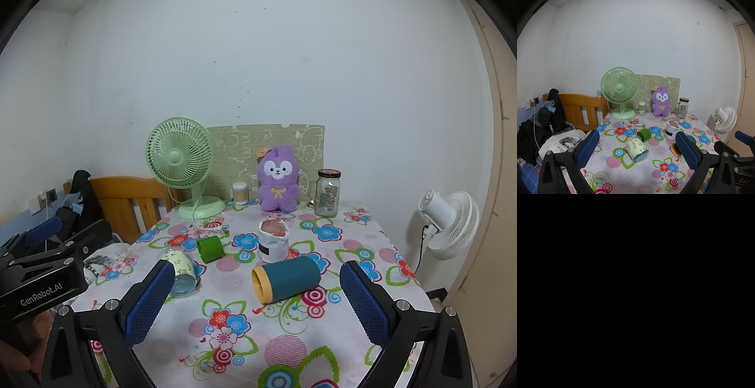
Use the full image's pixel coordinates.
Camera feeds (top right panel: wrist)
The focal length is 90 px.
Operator: Of the spot at (579, 151) and the spot at (671, 148), which is a longer way from the camera? Use a full sentence.
Robot: For the spot at (579, 151) versus the spot at (671, 148), the deeper object is the spot at (671, 148).
Operator: Does the spot at (575, 74) appear deeper in the image than the spot at (624, 159)?
Robot: Yep.
Operator: I need to know if the spot at (643, 78) is closer than 60 inches to the camera.
Robot: Yep.
Operator: How far is the spot at (706, 140) from me, looking through this camera? I need it in inches. Use a full sentence.
Robot: Measured from the camera, the spot at (706, 140) is 14.2 inches away.
Operator: The spot at (624, 159) is how far from the spot at (575, 74)? I need it in inches. Reply in plain English.
Robot: Straight-line distance, the spot at (575, 74) to the spot at (624, 159): 30.9 inches.
